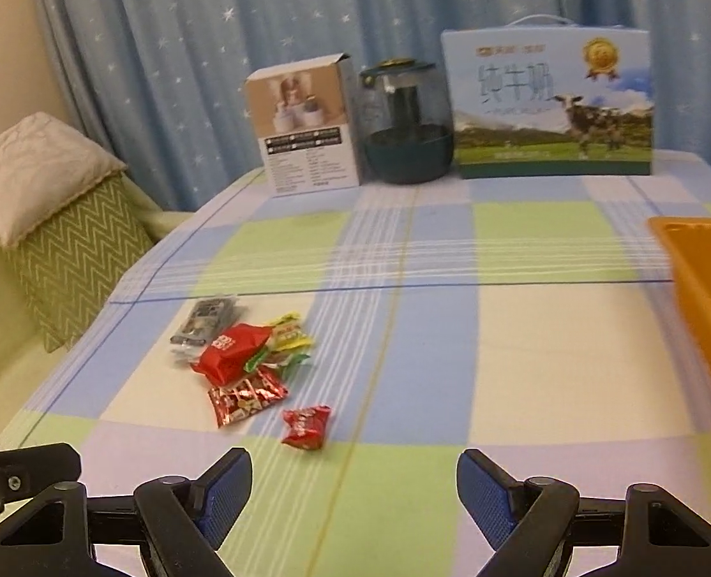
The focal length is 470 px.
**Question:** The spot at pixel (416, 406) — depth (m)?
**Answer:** 0.309m

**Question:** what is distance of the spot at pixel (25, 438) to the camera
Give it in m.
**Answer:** 0.349m

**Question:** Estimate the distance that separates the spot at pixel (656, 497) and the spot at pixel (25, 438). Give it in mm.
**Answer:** 465mm

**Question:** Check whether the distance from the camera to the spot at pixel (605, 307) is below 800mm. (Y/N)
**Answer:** Y

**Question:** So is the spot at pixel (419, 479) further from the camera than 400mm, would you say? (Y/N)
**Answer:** N

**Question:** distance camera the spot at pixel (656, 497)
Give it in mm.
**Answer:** 72mm

